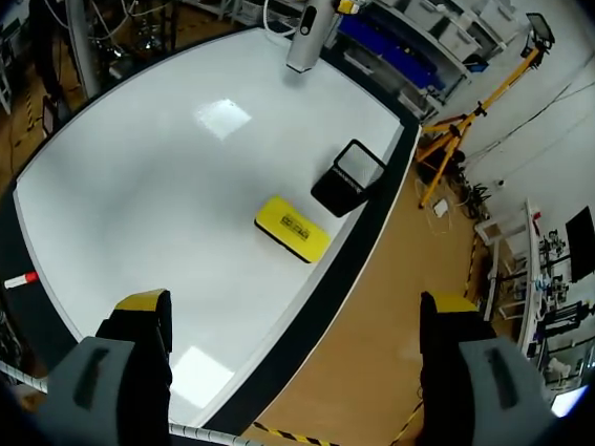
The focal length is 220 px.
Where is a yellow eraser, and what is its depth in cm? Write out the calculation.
Pixel: (284, 225)
Opposite edges: (264, 208), (322, 252)
Size in pixels = √((322 - 264)² + (252 - 208)²) = 73 px
Real size ≈ 10.7 cm
Distance = focal length × real size / size in pixels = 220 × 10.7 / 73 = 32.2 cm
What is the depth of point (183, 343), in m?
0.22
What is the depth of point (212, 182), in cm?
33.0
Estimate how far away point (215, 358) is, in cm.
22.7
